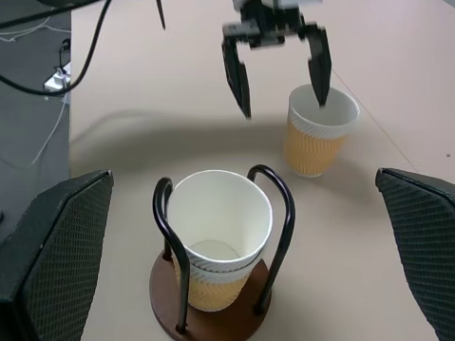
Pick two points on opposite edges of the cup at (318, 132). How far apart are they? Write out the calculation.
True size ~ 5.9 cm
Opposite edges: (287, 127), (346, 137)
Size in pixels = sqrt((346 - 287)**2 + (137 - 127)**2) = 60 px
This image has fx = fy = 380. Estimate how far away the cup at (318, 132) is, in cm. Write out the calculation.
Depth = focal length * true size / size in pixels = 380 * 5.9 / 60 = 37.4 cm
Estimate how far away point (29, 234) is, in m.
0.067
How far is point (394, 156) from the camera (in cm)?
45.0
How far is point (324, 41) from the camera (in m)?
0.356
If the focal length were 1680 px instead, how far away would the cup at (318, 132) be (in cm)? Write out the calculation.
Depth = focal length * true size / size in pixels = 1680 * 5.9 / 60 = 165.2 cm
